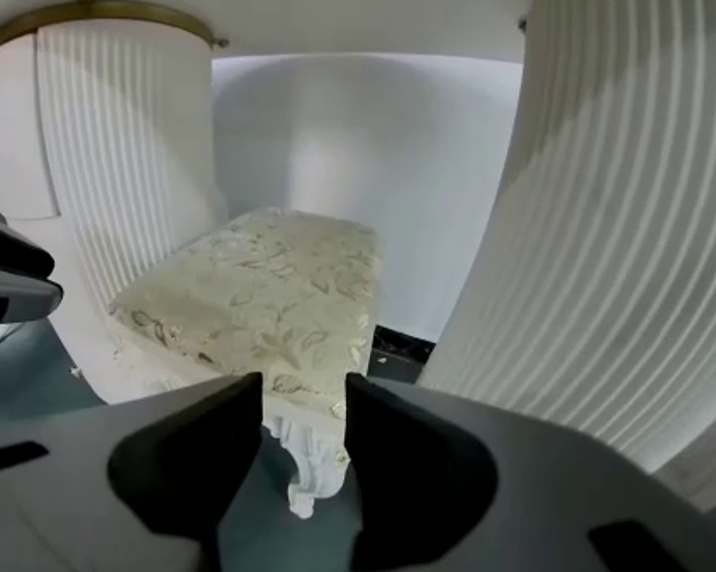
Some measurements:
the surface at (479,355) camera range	20.6 centimeters
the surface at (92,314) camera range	26.8 centimeters
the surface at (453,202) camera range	52.6 centimeters
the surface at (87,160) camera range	16.9 centimeters
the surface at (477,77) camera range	38.6 centimeters
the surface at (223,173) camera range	61.8 centimeters
